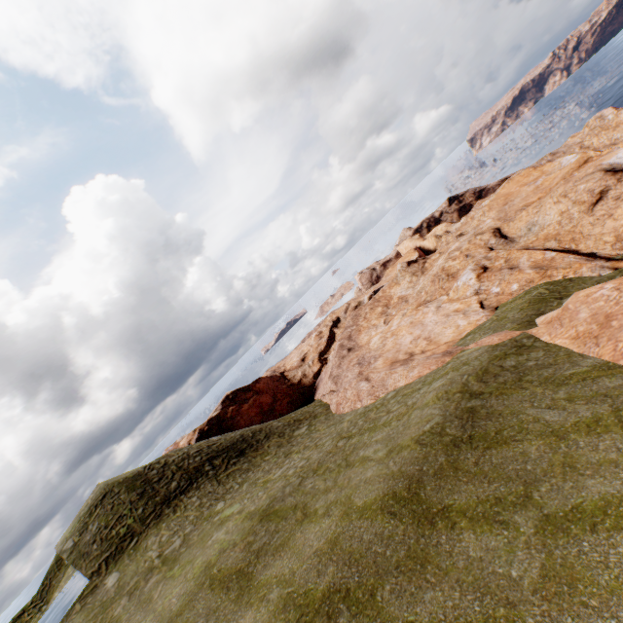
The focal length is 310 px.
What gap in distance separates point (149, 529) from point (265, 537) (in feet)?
45.9

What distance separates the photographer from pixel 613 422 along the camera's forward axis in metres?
8.15

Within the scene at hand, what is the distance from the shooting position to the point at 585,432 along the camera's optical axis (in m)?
8.39

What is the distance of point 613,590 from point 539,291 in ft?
63.4

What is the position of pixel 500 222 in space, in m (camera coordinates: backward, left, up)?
(-34.31, -20.86, 9.81)

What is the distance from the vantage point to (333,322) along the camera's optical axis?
2687 inches

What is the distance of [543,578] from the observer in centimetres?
579

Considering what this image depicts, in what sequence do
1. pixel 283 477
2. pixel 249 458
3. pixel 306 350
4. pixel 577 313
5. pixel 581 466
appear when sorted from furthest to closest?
pixel 306 350, pixel 249 458, pixel 283 477, pixel 577 313, pixel 581 466

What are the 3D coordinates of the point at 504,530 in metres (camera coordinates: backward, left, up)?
(-7.12, -4.42, -5.00)

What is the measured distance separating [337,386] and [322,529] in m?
21.8

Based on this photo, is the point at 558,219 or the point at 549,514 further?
the point at 558,219

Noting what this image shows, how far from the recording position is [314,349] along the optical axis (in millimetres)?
61969

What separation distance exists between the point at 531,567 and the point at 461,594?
147cm

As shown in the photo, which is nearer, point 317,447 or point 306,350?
point 317,447

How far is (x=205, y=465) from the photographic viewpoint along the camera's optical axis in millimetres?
26172

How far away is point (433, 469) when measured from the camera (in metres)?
10.2

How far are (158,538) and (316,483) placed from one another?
1314 cm

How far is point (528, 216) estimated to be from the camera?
28984 millimetres

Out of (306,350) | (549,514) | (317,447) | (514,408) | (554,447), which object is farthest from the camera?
(306,350)

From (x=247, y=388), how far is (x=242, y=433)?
1552 cm

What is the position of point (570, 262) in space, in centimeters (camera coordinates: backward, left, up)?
(-2070, -1724, 327)

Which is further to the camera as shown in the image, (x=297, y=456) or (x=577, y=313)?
(x=297, y=456)

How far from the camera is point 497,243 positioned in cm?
3003
